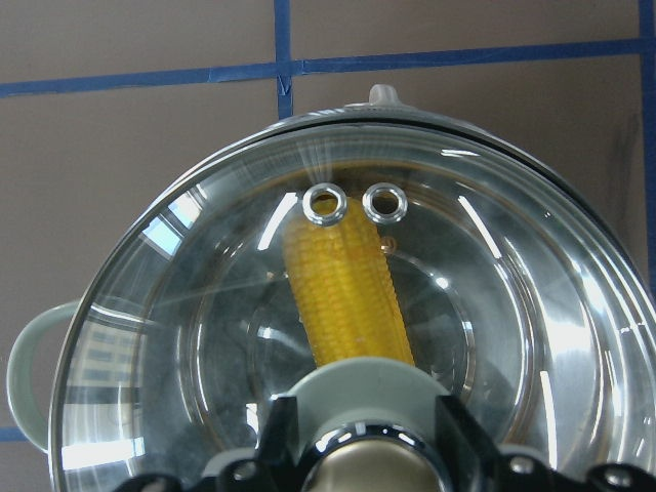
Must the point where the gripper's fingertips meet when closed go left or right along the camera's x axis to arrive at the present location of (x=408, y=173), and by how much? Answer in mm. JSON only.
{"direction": "right", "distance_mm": 22}

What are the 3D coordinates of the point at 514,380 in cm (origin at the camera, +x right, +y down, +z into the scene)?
(9.0, 6.9, 23.8)

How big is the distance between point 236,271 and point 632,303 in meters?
0.171

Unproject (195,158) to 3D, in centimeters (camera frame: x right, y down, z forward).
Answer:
(-9.4, -5.7, 31.9)

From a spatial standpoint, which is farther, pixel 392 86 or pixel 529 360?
pixel 392 86

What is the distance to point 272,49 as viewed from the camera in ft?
1.037

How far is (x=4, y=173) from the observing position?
0.323m

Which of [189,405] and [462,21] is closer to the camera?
[189,405]

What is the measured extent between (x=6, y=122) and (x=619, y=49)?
0.414m

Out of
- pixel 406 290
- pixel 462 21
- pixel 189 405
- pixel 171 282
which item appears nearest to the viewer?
pixel 171 282

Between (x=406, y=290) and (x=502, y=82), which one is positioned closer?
(x=406, y=290)

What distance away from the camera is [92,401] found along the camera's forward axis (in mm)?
188

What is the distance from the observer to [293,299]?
25.5cm

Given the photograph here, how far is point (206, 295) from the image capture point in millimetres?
227

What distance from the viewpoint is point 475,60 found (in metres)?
0.312

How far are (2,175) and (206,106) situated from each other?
0.149 meters

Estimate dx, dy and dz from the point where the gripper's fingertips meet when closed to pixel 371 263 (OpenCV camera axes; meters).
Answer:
(0.007, -0.050, 0.067)

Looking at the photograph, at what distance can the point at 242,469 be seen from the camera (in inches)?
4.30

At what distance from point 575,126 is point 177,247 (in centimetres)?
26.3

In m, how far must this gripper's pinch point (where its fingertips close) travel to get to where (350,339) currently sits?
0.063

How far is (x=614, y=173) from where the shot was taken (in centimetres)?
31.2

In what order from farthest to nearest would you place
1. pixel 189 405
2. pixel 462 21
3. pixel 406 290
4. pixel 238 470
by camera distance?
pixel 462 21 → pixel 406 290 → pixel 189 405 → pixel 238 470

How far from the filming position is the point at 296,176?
0.676 ft

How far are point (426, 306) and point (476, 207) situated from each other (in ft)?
0.214

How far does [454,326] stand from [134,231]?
16.4 cm

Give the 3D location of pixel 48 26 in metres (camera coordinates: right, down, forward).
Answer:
(-0.194, -0.147, 0.319)

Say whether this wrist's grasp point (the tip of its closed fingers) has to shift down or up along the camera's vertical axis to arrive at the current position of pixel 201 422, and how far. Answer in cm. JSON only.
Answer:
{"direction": "down", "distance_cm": 3.0}
